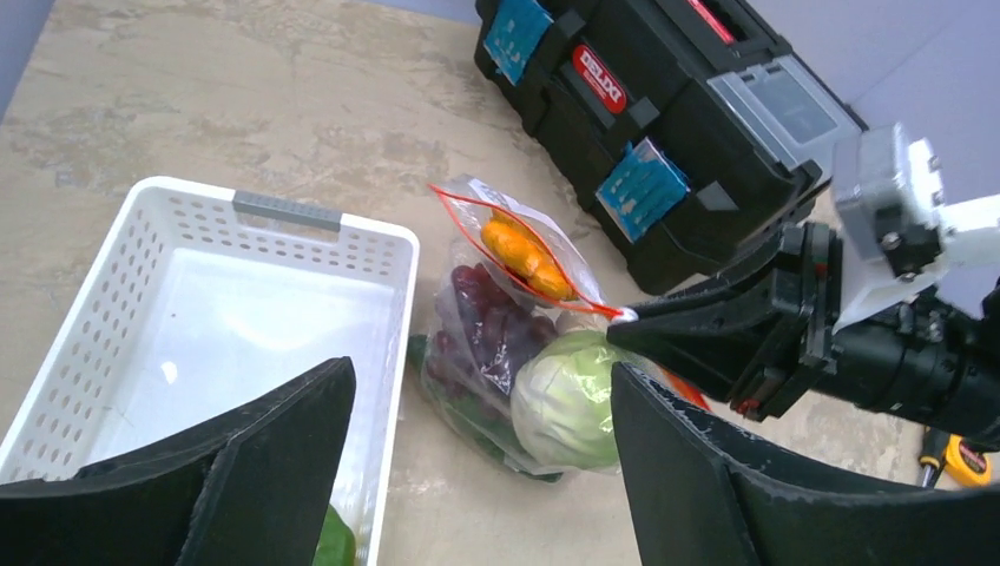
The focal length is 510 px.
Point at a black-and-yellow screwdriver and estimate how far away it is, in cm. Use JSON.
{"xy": [949, 456], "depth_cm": 58.7}
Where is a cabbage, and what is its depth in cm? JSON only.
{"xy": [560, 395], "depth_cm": 32.0}
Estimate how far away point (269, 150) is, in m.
0.508
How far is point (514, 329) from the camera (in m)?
0.351
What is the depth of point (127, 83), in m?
0.492
